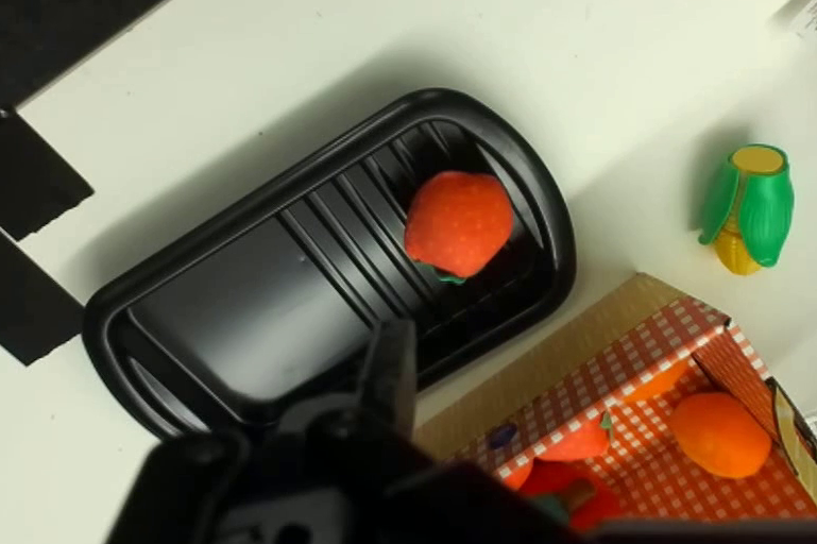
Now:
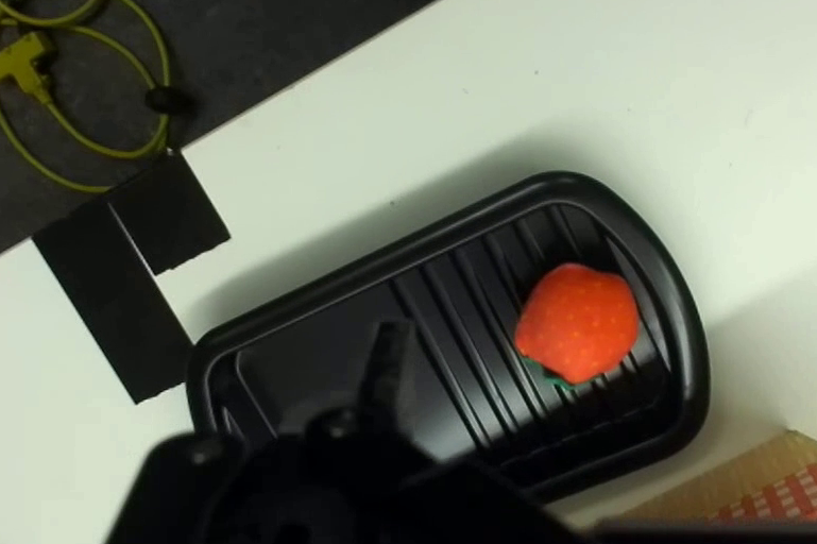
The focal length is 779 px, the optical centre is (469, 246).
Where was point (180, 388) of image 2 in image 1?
[74, 345]
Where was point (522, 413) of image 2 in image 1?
[415, 303]
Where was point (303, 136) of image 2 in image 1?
[153, 80]
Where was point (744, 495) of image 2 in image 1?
[613, 340]
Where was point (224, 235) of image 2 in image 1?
[87, 190]
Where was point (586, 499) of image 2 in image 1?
[479, 361]
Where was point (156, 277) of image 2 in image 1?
[19, 243]
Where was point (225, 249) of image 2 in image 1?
[91, 203]
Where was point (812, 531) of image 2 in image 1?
on the gripper
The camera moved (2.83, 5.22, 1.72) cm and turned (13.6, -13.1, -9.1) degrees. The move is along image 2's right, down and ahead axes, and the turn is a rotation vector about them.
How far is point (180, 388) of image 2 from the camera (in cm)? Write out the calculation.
In image 1: (74, 345)
Lens distortion: small
With the camera's turn undone = (74, 345) rotated by (-13.6, 13.1, 9.1) degrees = (240, 475)
Parallax in y = 475 - 388 = 87 px
Pixels from centre = 475 - 246 = 229 px
Depth = (focal length * move down - pixels from centre * move ahead) / parallax = (779 * 5.22 - 229 * 1.72) / 87 = (4066.38 - 393.88) / 87 = 3672.5 / 87 = 42.2 cm
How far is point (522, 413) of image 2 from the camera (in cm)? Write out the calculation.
In image 1: (415, 303)
Lens distortion: small
With the camera's turn undone = (415, 303) rotated by (-13.6, 13.1, 9.1) degrees = (572, 502)
Parallax in y = 502 - 413 = 89 px
Pixels from centre = 502 - 246 = 256 px
Depth = (focal length * move down - pixels from centre * move ahead) / parallax = (779 * 5.22 - 256 * 1.72) / 89 = (4066.38 - 440.32) / 89 = 3626.06 / 89 = 40.7 cm
